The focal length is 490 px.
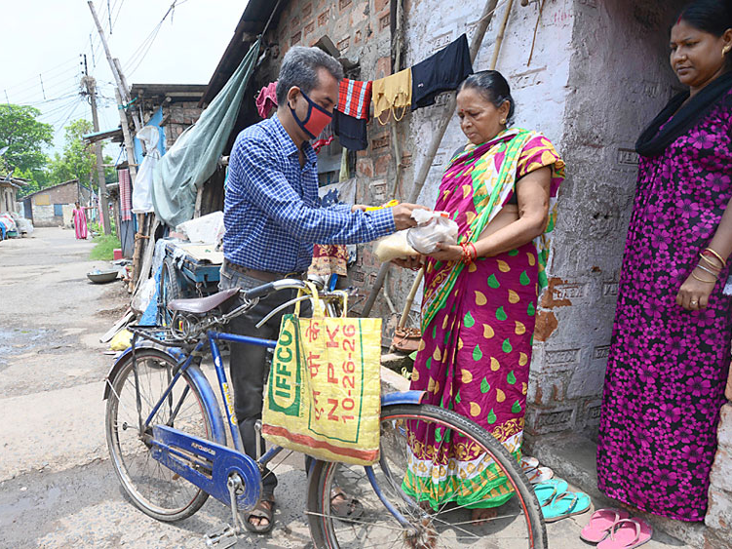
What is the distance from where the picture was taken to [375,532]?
2108mm

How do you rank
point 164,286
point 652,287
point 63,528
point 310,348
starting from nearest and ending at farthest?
point 310,348 → point 652,287 → point 63,528 → point 164,286

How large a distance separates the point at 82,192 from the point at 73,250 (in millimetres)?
31044

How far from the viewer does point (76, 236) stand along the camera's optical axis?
93.5 feet

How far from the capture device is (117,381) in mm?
2607

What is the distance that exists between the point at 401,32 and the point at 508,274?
108 inches

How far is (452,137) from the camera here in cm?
339

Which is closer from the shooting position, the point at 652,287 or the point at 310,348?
the point at 310,348

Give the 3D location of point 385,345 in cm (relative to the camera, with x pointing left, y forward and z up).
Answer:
(-17, 432, -63)

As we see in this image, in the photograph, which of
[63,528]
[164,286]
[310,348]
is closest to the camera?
[310,348]

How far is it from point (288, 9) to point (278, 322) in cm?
525

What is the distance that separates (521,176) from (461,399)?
947 millimetres

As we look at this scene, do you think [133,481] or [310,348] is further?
[133,481]

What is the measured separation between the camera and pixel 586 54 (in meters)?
2.40

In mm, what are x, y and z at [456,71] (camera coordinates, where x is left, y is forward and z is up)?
(-580, 3113, 1297)

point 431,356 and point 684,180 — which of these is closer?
point 684,180

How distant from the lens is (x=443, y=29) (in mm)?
3433

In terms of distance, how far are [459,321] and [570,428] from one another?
1194mm

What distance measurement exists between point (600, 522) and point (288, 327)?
1.63 meters

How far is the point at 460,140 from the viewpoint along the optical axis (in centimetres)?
330

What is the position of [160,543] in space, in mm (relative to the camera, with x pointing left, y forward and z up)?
(952, 2255, -1245)

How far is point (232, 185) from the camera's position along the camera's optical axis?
2124 millimetres

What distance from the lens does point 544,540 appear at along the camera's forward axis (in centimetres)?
148
